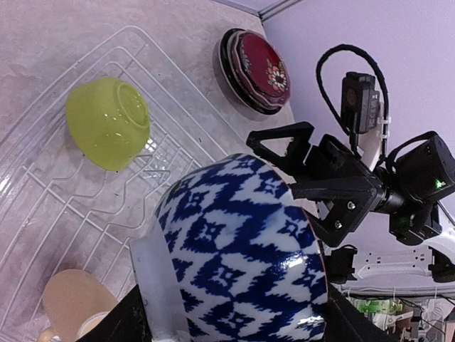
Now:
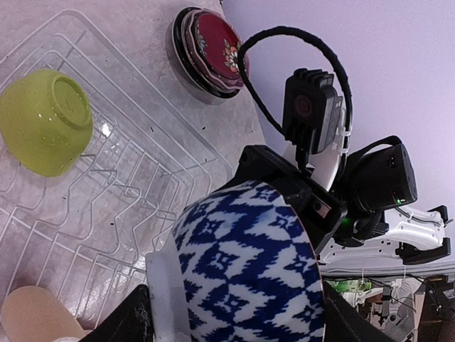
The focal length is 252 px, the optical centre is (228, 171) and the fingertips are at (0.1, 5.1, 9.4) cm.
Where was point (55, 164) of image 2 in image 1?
[116, 160]
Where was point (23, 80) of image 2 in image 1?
[91, 84]
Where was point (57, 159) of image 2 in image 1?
[118, 155]
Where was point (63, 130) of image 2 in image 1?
[125, 129]
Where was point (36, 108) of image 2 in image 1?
[103, 109]
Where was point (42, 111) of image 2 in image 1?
[108, 111]
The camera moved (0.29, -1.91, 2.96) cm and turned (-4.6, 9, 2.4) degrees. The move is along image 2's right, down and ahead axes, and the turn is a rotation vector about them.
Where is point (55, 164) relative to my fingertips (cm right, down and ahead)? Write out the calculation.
Same point in image 1: (116, 160)
Lens distortion: noticeable, but triangulation still works here
Corrected for the turn = (116, 160) rotated by (4.6, -9, -2.4) degrees = (63, 144)
Disparity in y = 144 − 164 = -20 px
Pixels from centre = 144 − 171 = -27 px
Depth = (focal length × move down − pixels from centre × move ahead) / disparity = (252 × (-1.91) − (-27) × 2.96) / (-20) = (-481.32 − (-79.92)) / (-20) = -401.4 / (-20) = 20.1 cm
Right of the camera ≈ -16.5 cm
Down from the camera ≈ -0.6 cm
From the fingertips = (right, down, depth) − fingertips = (-16.5, -0.6, 20.1) − (0.1, 5.1, 9.4) = (-16.6, -5.7, 10.7) cm
Would closing now pinch that exact spot? no
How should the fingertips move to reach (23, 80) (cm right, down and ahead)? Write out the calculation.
Same point in image 1: (91, 84)
Lens distortion: too large to triangulate
Depth by eye ≈ 16.1 cm
Right of the camera ≈ -18.3 cm
Down from the camera ≈ -8.0 cm
From the fingertips = (right, down, depth) − fingertips = (-18.3, -8.0, 16.1) − (0.1, 5.1, 9.4) = (-18.4, -13.1, 6.7) cm
Would closing now pinch that exact spot? no
